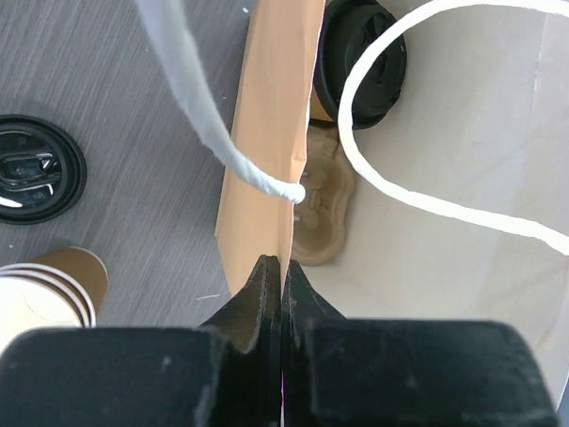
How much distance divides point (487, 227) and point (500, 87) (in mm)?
84

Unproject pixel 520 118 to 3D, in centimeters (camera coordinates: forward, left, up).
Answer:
(20.8, -13.5, 5.4)

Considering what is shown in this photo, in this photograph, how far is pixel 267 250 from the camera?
0.521 feet

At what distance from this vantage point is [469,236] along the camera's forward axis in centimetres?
22.5

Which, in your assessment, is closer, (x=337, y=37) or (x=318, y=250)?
(x=337, y=37)

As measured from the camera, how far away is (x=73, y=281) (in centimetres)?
26.9

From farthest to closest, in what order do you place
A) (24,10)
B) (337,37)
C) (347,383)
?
(24,10) > (337,37) > (347,383)

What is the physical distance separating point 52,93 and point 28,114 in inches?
1.07

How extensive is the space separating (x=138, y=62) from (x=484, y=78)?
0.279 metres

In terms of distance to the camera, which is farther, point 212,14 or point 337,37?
point 212,14

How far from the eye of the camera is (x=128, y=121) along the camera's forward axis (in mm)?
338

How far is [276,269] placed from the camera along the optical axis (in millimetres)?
126

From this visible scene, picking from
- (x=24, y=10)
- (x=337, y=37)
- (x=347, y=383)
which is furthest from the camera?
(x=24, y=10)

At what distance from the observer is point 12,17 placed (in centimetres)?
30.5

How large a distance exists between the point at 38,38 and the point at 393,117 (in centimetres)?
30.3

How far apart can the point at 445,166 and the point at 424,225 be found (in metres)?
0.043

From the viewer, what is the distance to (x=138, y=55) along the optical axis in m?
0.329

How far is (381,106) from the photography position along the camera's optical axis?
26.7 centimetres

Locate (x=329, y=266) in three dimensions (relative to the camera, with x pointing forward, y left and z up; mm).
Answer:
(329, -40, -47)

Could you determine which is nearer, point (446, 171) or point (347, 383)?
point (347, 383)

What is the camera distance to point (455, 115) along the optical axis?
0.790 ft

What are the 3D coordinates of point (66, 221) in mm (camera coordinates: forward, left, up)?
(344, 204, -7)

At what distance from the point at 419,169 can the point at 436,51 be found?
0.082 meters
